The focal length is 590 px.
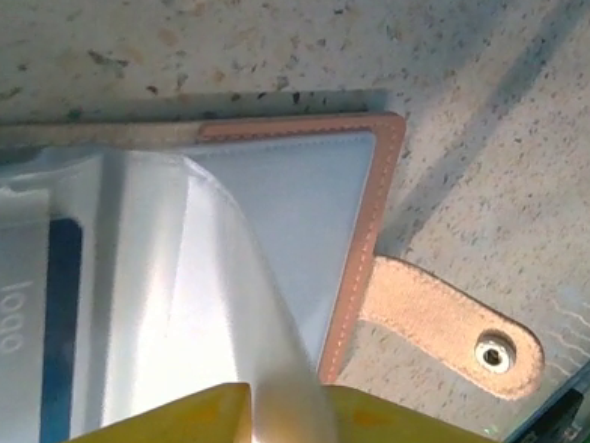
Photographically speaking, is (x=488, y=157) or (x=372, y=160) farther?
(x=488, y=157)

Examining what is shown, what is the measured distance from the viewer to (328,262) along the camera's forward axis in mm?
147

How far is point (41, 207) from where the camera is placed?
83 mm

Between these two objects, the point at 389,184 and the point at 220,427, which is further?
the point at 389,184

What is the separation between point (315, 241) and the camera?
139 mm

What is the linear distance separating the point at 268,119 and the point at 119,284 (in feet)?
0.136

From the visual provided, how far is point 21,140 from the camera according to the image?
0.081m

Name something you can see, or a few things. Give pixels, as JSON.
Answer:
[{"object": "clear sleeve leaf", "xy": [246, 291]}]

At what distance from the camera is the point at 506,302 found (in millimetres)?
268

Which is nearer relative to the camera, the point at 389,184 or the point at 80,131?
the point at 80,131

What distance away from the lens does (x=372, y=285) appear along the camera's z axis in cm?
16.5

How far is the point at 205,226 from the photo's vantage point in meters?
0.105

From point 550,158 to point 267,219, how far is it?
150 mm

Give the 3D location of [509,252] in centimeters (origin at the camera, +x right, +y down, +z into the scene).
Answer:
(8.8, 1.2, 24.3)

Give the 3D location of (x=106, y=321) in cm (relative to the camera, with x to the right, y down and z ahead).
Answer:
(-3.3, 1.7, 10.2)

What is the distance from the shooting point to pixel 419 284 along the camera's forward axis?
0.514ft

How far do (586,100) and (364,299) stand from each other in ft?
0.432

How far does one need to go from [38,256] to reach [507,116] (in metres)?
0.152
